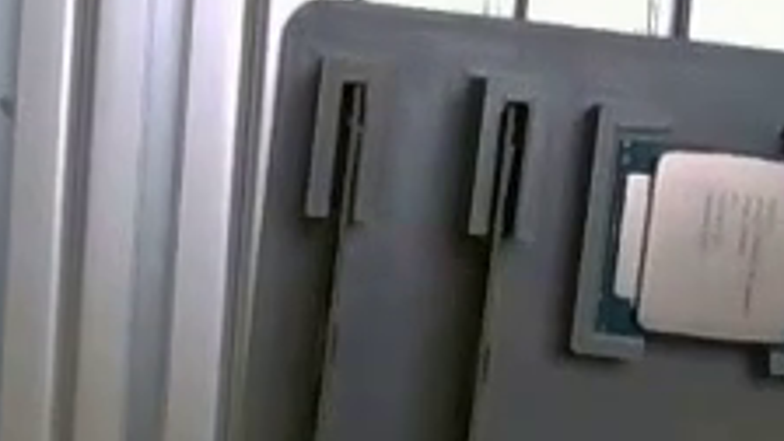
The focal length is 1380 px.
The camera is 33.2 cm above the table.
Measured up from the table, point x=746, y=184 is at 2.4 cm.
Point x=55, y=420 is 0.0 cm above the table.
